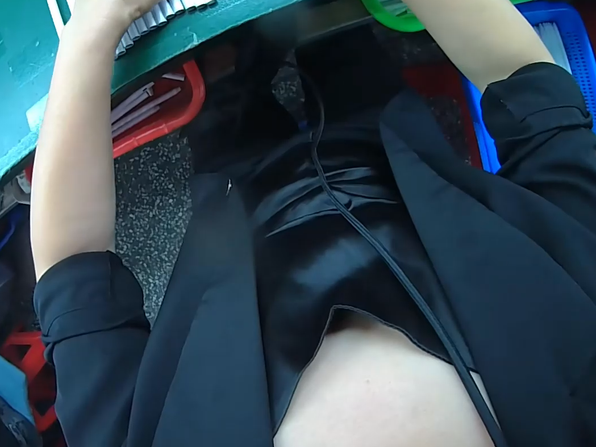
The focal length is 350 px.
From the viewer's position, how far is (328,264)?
0.753ft

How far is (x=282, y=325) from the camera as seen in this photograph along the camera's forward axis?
0.20 metres

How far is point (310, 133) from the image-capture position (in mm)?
448

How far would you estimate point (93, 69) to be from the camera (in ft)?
0.69

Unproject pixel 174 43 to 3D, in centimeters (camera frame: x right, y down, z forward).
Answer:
(-10.4, -16.1, 26.6)

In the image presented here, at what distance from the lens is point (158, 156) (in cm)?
108.0

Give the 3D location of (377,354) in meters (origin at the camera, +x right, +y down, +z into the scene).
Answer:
(0.043, 0.068, 0.171)

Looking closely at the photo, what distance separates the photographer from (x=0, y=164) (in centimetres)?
28.3

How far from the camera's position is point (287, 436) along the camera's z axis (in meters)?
0.15

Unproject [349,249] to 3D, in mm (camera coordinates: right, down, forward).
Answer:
(35, 17, 237)

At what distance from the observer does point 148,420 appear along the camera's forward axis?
0.17 metres

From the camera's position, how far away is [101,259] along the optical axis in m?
0.24
